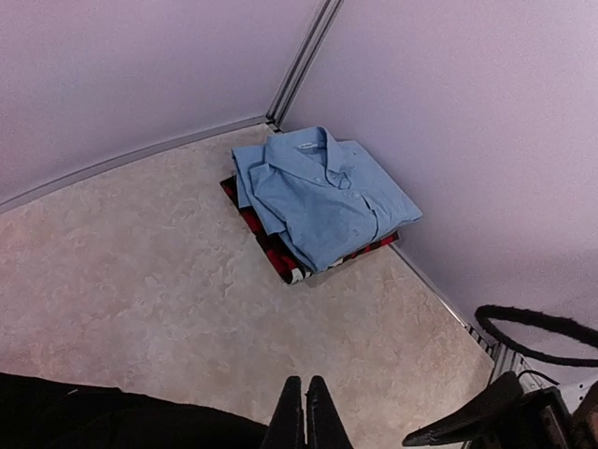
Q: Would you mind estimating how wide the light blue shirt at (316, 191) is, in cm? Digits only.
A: 22.4
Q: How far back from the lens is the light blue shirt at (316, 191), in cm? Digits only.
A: 49.5
